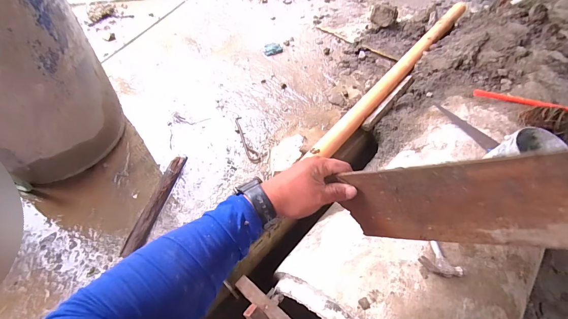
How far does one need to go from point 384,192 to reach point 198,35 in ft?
6.24

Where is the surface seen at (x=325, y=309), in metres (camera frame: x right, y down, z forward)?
(0.118, 0.423, 0.817)

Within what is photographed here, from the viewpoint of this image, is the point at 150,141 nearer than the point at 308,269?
No

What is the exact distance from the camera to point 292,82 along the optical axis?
5.177 ft

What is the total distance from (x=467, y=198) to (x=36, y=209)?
1390mm

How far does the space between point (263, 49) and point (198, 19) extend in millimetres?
653

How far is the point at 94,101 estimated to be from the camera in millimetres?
1141

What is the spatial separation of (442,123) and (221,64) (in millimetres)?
1196

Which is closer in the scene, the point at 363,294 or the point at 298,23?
the point at 363,294

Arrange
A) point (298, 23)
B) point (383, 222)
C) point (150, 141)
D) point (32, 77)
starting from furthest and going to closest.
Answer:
point (298, 23) > point (150, 141) > point (32, 77) > point (383, 222)

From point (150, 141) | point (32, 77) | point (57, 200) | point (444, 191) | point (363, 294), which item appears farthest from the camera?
point (150, 141)

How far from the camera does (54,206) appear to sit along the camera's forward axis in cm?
110.0

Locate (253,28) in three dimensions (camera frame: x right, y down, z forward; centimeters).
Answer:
(-20.1, -87.5, 193.4)

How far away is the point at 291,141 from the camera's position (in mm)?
1253

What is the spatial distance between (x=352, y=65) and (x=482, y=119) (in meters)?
0.73

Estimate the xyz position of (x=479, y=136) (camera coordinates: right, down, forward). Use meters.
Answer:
(0.737, -0.087, 1.095)

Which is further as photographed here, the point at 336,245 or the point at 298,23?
the point at 298,23

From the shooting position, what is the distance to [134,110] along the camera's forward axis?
57.67 inches

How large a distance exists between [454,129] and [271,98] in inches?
33.18

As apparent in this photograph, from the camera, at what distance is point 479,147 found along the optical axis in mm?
1047

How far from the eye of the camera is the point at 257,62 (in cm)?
169.1

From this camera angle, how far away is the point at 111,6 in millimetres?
2183

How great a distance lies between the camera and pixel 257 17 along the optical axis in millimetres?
2037
